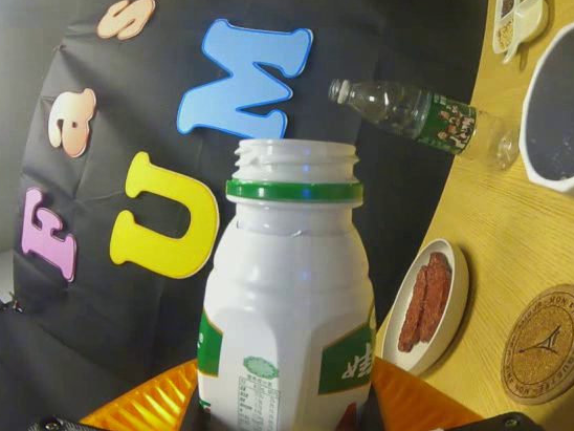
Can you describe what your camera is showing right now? A white bottle without a cap is close to my orange gripper, with a clear bottle, a dish of reddish-brown sausage-like sticks and a cork coaster on a wooden table, and colorful letters on a black backdrop.
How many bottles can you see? Two bottles
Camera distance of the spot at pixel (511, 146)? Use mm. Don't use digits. Two hundred ninety-six millimetres.
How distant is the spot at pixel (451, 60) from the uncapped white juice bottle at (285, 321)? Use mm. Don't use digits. Seven hundred sixty-four millimetres.
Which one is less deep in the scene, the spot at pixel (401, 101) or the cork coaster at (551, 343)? The cork coaster at (551, 343).
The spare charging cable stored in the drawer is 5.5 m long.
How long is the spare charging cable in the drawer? The spare charging cable is 5.5 m long.
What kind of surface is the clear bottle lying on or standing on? A light wood-grain tabletop
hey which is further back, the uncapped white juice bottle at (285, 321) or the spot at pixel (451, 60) The spot at pixel (451, 60).
